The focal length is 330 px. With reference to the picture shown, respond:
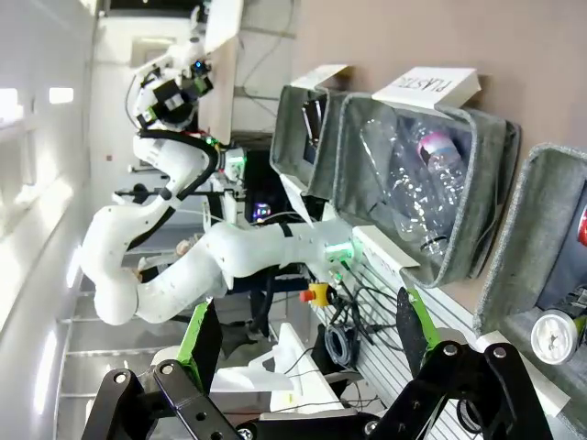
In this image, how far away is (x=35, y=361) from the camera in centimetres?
210.7

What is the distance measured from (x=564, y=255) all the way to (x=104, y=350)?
12.001ft

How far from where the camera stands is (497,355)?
90 mm

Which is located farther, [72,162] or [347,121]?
[72,162]

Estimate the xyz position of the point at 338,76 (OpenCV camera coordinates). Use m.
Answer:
(0.105, -0.344, 0.716)

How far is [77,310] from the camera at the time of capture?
328.4 centimetres

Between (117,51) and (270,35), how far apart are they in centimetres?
312.1

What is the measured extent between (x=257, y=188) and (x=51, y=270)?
8.589ft

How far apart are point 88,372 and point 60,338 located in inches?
20.59

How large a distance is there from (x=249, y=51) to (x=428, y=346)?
2769mm

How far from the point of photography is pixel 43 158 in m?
2.739

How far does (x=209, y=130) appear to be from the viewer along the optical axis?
2210 millimetres

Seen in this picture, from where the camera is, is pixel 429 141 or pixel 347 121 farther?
pixel 347 121

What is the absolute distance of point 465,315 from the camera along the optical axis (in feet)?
1.481

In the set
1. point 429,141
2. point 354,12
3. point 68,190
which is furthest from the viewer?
point 68,190

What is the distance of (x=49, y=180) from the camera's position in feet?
9.668

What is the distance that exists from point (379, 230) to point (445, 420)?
485mm

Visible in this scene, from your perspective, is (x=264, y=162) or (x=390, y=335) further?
(x=264, y=162)

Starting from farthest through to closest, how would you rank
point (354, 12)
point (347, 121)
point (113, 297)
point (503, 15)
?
point (113, 297)
point (354, 12)
point (347, 121)
point (503, 15)

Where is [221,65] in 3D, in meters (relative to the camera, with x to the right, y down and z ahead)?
(-0.443, -0.988, 1.873)

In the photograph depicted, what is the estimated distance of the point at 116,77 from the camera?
4248 mm

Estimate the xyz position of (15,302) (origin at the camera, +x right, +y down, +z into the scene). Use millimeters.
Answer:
(-2239, 615, 1968)

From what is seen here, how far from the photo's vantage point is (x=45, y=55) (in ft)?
7.930
